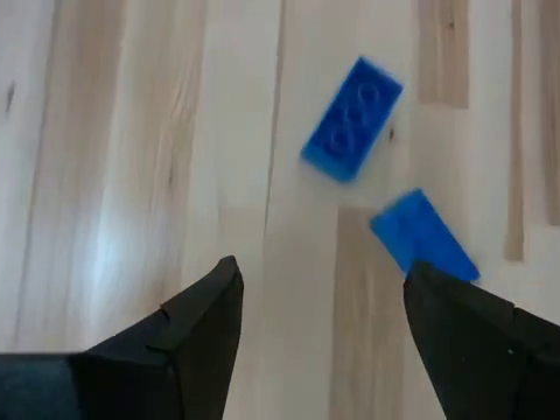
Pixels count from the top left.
the depth at the spot at pixel [194, 140]?
213 millimetres
the depth at the spot at pixel [380, 119]?
216 millimetres
the depth at the spot at pixel [61, 314]?
190 millimetres
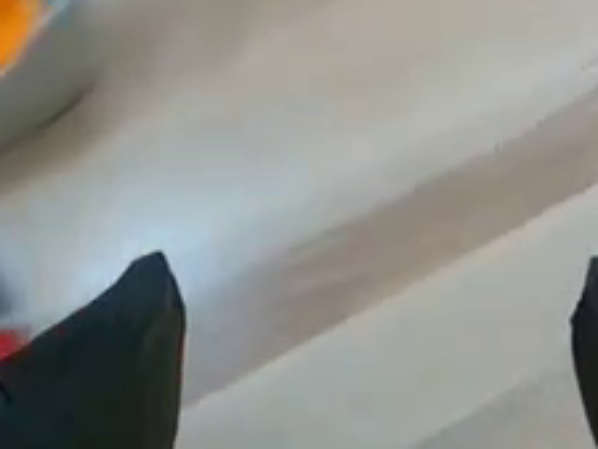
the depth at the spot at pixel [493, 346]?
282 millimetres
the depth at the spot at pixel [314, 179]?
285 millimetres
the depth at the spot at pixel [551, 43]?
310 millimetres
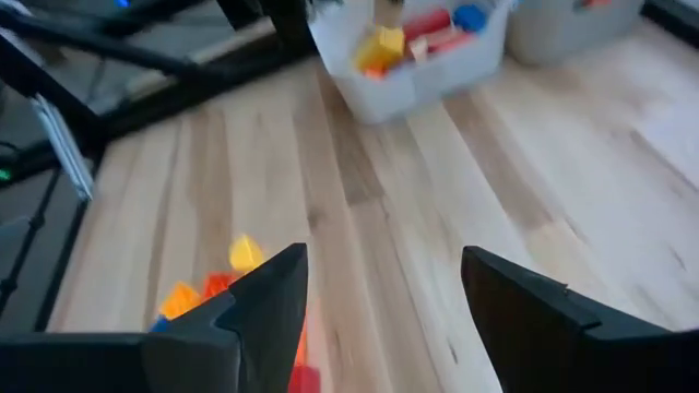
the depth at the spot at pixel [281, 318]?
78 millimetres
the depth at the spot at pixel [471, 149]?
347 millimetres
the depth at the spot at pixel [426, 240]?
309 millimetres
